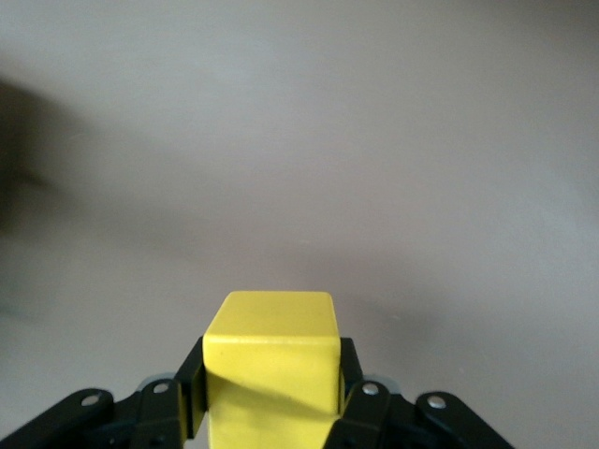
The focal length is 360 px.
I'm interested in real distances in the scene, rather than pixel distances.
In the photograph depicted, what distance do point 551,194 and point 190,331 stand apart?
1.373 feet

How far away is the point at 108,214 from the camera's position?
406 millimetres

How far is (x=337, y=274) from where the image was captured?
1.301ft

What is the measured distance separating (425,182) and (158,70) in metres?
0.302

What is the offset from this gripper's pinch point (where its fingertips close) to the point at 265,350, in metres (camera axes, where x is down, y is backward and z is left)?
(-0.016, 0.036, 0.002)

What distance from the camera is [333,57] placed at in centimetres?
36.2

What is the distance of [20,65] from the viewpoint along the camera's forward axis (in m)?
0.386

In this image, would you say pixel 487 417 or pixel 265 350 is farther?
pixel 487 417

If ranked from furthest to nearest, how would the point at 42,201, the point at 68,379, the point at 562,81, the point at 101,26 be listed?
1. the point at 68,379
2. the point at 42,201
3. the point at 101,26
4. the point at 562,81

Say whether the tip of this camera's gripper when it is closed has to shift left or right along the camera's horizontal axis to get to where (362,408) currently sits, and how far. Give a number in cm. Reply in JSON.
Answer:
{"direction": "right", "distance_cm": 2.9}

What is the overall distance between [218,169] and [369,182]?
16.1 cm

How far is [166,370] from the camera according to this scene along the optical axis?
0.431 m

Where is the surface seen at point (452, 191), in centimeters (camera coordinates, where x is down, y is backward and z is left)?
(-3.6, -37.3, -15.6)

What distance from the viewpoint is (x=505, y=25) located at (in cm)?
34.5

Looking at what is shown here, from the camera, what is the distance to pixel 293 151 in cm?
38.0

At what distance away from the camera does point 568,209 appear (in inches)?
14.46

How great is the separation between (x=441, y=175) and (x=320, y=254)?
0.494ft

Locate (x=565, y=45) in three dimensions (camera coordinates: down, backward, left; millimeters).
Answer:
(-173, -344, -253)

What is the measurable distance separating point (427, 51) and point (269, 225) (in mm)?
237

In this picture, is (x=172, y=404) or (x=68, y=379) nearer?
(x=172, y=404)

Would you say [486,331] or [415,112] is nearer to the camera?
[415,112]

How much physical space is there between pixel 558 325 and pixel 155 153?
0.473 m

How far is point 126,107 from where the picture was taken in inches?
15.17

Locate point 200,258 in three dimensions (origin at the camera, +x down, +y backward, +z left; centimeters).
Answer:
(3.7, -40.6, 11.3)

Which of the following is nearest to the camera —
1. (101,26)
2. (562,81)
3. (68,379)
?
(562,81)

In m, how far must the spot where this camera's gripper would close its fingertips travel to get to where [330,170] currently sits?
0.249

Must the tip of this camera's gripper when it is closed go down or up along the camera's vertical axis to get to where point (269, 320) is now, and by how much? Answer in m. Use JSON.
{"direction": "up", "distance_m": 0.022}
